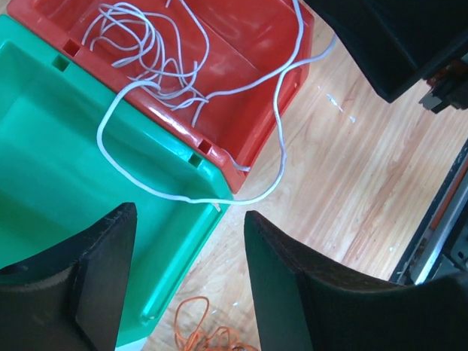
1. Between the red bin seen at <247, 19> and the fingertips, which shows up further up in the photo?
the red bin seen at <247, 19>
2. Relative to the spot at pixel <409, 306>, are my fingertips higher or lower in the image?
higher
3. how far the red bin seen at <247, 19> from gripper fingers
about 162mm
